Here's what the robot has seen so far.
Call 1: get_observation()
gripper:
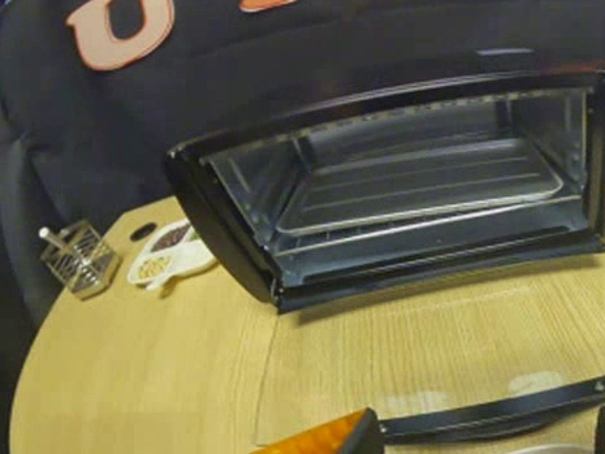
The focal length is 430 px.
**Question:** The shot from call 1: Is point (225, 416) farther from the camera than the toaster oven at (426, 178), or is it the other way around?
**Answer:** The toaster oven at (426, 178).

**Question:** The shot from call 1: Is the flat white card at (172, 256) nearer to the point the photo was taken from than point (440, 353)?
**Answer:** No.

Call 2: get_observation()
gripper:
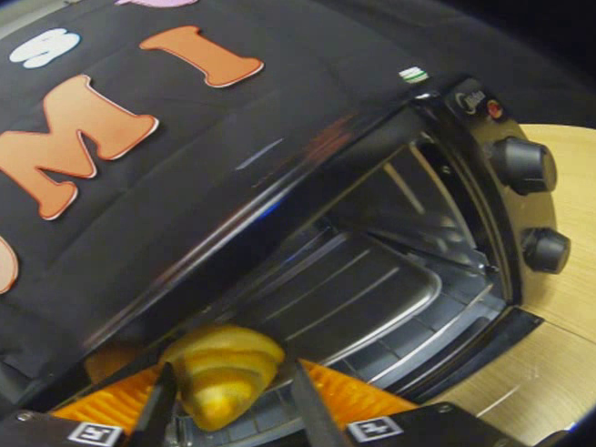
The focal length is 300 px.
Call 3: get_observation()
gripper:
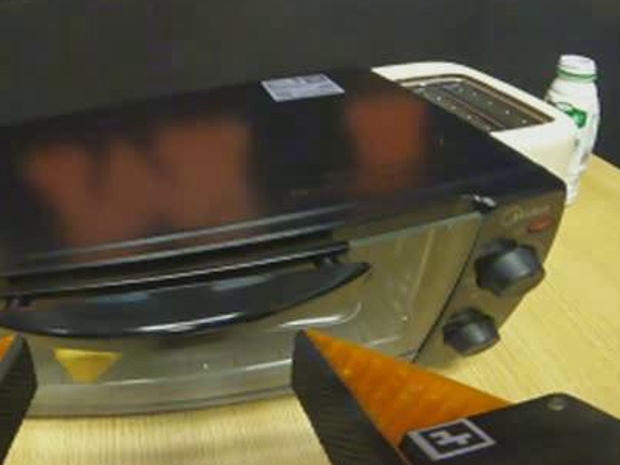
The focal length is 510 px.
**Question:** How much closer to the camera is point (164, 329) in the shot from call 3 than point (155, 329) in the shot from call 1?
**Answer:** 0.269 m.

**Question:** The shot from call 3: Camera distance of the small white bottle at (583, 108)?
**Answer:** 0.496 m.

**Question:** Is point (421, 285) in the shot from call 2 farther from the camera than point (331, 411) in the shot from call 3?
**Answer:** Yes.

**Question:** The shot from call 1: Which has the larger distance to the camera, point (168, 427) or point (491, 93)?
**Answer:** Point (168, 427).

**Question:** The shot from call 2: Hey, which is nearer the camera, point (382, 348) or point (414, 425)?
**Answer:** Point (414, 425).

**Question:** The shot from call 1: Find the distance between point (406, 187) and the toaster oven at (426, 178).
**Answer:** 0.027 m.

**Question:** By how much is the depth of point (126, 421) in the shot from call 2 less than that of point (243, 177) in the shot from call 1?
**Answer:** 0.309 m.

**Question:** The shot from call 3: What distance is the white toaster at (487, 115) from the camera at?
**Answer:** 0.481 m.

